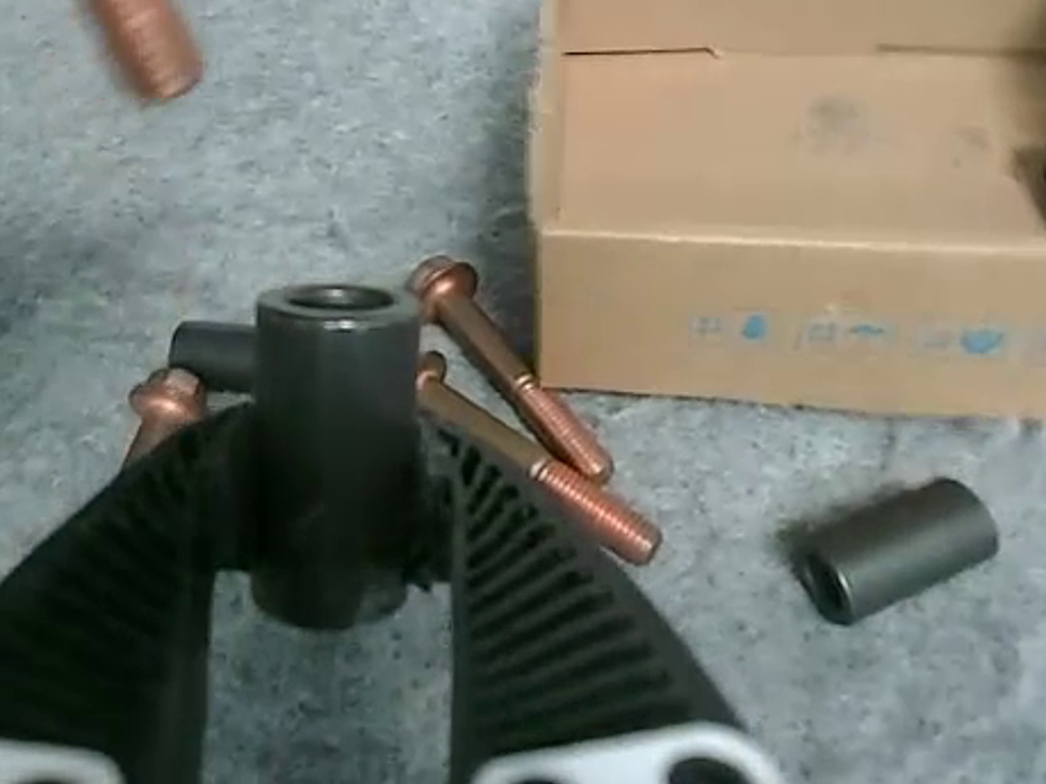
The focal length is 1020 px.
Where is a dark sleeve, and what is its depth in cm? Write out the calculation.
Location: (203, 356)
Endpoints: (211, 322), (211, 388)
Apparent size = 388 - 322 = 66 px
Physical size ≈ 1.7 cm
Depth = focal length × physical size / apparent size = 1020 × 1.7 / 66 = 26.3 cm
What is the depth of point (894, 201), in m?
0.280
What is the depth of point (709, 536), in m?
0.218
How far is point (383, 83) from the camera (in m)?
0.366
